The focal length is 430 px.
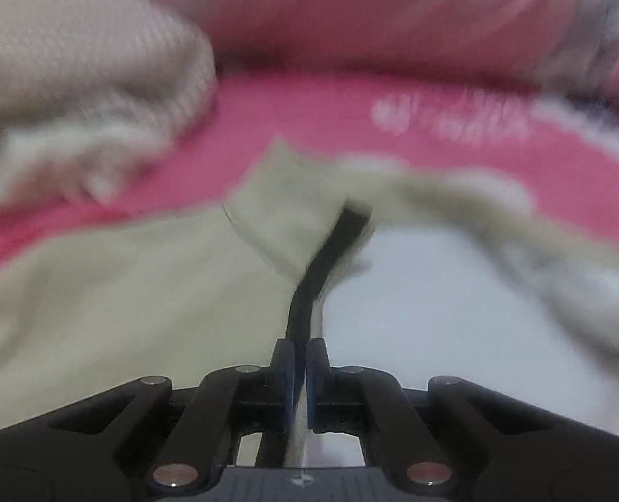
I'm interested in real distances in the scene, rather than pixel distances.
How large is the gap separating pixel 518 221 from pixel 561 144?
0.225 meters

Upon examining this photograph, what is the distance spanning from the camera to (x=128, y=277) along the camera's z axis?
0.865ft

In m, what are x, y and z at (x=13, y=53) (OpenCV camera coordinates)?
(-0.254, -0.170, 0.282)

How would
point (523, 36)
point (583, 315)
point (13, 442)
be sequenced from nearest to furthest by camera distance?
point (13, 442), point (583, 315), point (523, 36)

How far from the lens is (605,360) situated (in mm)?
202

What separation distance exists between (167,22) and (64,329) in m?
0.341

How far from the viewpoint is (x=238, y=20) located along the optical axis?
0.451 meters

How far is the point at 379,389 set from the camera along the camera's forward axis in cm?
8.7

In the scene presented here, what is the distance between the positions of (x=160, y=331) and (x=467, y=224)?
8.19 inches

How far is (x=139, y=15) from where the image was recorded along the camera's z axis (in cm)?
38.6

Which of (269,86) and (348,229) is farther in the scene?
(269,86)

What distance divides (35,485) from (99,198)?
0.343m

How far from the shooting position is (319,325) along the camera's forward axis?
0.791 feet

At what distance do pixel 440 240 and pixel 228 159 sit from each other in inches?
7.86

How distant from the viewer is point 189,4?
1.425 feet

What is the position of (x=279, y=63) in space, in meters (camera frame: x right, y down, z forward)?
(-0.037, -0.235, 0.509)

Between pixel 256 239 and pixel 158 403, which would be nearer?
pixel 158 403

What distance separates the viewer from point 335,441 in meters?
0.173

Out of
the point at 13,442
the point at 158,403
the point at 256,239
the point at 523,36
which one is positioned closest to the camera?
the point at 13,442

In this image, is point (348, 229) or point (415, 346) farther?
point (348, 229)

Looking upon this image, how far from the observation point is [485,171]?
0.359 metres

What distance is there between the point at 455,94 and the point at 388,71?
0.086 meters

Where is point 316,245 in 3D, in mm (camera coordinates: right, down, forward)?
(4, -3, 274)
